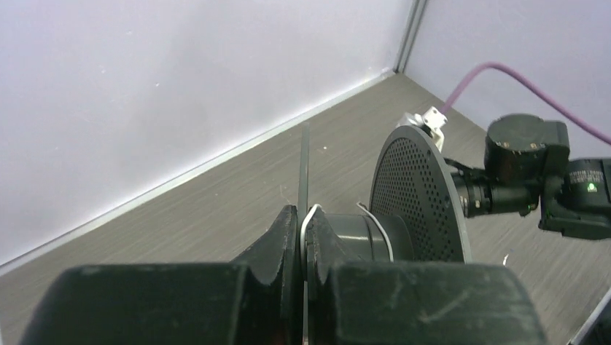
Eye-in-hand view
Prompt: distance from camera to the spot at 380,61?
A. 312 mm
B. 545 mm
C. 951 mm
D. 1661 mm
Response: C

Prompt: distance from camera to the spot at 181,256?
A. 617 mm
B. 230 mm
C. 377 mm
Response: A

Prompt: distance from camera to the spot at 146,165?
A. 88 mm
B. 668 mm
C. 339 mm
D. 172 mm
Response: B

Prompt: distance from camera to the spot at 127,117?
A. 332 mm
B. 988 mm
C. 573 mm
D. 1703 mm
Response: C

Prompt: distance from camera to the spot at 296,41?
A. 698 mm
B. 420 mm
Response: A

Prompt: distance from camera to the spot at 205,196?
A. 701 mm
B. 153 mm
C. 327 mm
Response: A

